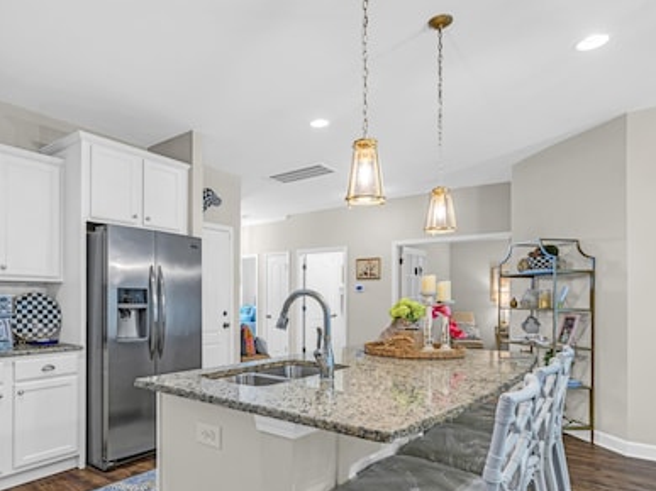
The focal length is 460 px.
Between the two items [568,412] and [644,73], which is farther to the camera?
[568,412]

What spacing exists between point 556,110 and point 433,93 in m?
1.12

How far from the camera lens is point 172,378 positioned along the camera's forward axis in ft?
5.60

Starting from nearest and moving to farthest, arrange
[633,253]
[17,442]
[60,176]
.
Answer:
[17,442] < [60,176] < [633,253]

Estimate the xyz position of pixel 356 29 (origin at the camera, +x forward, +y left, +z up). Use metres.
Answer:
(2.70, -0.13, 1.17)

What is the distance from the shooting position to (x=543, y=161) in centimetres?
486

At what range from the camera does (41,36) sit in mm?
2466

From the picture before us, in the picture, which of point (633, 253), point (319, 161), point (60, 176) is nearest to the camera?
point (60, 176)

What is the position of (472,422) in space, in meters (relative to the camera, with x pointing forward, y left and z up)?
(2.21, -0.65, -0.84)

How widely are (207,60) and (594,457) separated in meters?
4.07

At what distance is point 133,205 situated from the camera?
3435 millimetres

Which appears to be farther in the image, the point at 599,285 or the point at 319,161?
the point at 319,161

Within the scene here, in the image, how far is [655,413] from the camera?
3.88m

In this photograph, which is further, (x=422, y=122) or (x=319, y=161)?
(x=319, y=161)

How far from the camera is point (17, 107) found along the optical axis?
3270 millimetres

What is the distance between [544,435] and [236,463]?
1302mm

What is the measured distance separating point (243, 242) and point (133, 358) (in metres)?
5.65

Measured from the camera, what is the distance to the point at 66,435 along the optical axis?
2823 millimetres

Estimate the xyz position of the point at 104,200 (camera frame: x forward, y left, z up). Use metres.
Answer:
(3.22, 1.67, 0.33)

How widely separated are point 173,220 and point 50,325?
4.26 feet

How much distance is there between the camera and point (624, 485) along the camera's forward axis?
324cm

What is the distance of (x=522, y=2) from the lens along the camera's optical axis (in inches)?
101

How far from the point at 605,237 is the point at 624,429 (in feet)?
5.13
